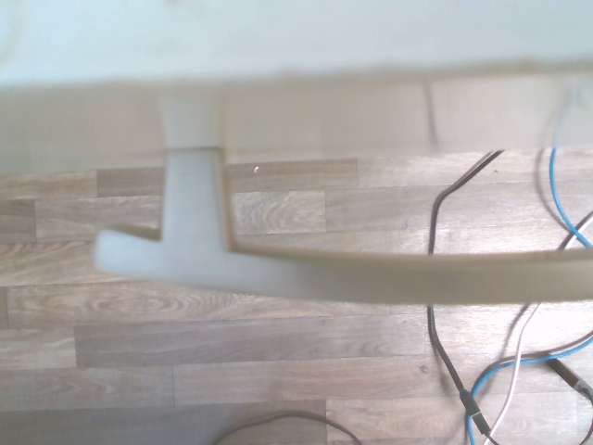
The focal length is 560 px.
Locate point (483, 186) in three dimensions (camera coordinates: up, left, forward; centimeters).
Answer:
(4.6, -27.7, 84.3)

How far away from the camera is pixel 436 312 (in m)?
0.856

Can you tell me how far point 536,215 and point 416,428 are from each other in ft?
1.219

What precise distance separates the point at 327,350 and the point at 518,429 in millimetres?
317

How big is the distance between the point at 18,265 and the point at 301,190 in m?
0.440

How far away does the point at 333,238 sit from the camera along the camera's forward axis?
84.9 centimetres

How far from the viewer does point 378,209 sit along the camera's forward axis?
2.774ft

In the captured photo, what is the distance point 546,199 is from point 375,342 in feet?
1.091

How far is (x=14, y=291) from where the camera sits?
85.8 cm

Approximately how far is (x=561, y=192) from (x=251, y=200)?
0.462 m

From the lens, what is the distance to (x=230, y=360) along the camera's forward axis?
0.863 metres

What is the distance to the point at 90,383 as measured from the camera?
0.869 metres

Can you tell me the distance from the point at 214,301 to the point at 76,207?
25.0 centimetres

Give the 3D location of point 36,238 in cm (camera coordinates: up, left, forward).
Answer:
(-3.2, 39.2, 85.0)

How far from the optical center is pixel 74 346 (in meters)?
0.864

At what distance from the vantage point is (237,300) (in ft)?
2.812

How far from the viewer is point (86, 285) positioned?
2.807ft

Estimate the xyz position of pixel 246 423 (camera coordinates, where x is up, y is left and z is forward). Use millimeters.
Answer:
(-317, 78, 871)
